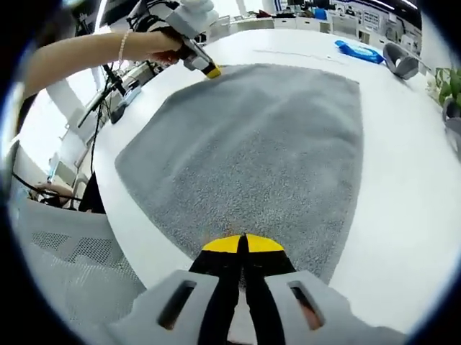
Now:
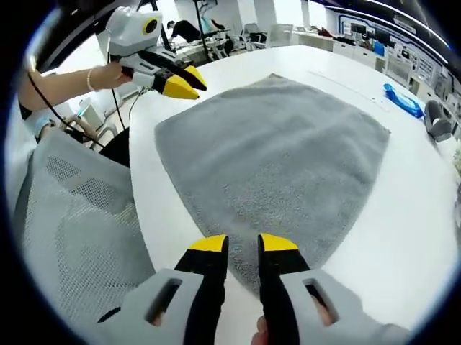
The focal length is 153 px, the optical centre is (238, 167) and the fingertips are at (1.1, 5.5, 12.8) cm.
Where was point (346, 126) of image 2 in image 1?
[312, 90]
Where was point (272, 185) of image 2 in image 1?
[251, 181]
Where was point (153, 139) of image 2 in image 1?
[117, 174]
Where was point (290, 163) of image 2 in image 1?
[263, 148]
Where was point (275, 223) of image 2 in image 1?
[268, 223]
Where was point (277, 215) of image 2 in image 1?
[268, 214]
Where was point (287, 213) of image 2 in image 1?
[279, 207]
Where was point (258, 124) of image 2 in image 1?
[217, 118]
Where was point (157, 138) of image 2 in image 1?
[119, 171]
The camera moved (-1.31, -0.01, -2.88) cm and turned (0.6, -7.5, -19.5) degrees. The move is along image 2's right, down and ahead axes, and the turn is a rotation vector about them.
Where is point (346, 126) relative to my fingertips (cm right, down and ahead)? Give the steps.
In image 1: (312, 90)
Lens distortion: too large to triangulate
Depth: about 21.3 cm
Right of the camera: about 19.0 cm
Down from the camera: about -7.2 cm
Offset = (right, down, depth) - fingertips = (19.0, -7.2, 21.3) - (1.1, 5.5, 12.8) = (17.9, -12.7, 8.5) cm
Between the fingers? no
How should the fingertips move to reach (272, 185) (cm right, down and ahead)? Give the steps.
In image 1: (251, 181)
Lens distortion: small
Corrected for the turn = (251, 181) rotated by (-0.6, 7.5, 19.5) degrees = (265, 190)
Parallax in x = 265 - 272 = -7 px, too small to triangulate
Depth: about 17.2 cm
Right of the camera = (x - centre x) * depth / focal length = (272 - 238) * 17.2 / 153 = 3.8 cm
Down from the camera = (y - centre y) * depth / focal length = (185 - 167) * 17.2 / 153 = 2.0 cm
Offset = (right, down, depth) - fingertips = (3.8, 2.0, 17.2) - (1.1, 5.5, 12.8) = (2.7, -3.5, 4.4) cm
Between the fingers? no
